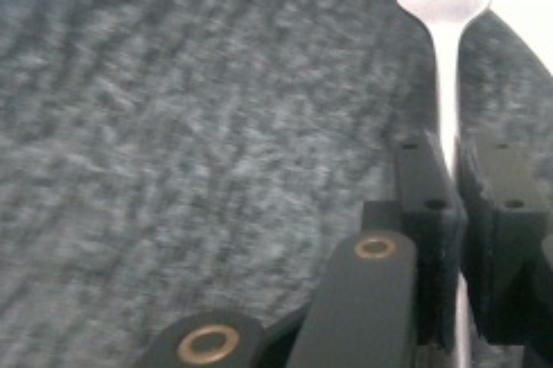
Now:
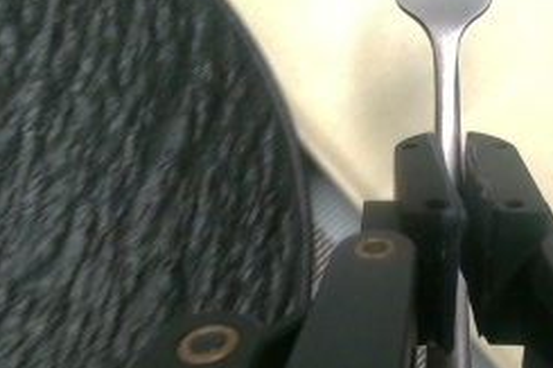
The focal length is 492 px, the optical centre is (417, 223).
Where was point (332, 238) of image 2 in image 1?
out of view
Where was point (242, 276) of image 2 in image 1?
out of view
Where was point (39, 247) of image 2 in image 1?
hidden
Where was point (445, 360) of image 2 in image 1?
on the gripper
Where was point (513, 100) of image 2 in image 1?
out of view
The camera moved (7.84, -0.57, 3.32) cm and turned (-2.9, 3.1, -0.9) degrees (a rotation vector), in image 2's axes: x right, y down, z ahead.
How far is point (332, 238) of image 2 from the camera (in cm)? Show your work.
In image 1: out of view, so can't triangulate
Depth ~ 14.4 cm
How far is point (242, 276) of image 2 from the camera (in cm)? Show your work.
In image 1: out of view, so can't triangulate
Depth ~ 12.0 cm
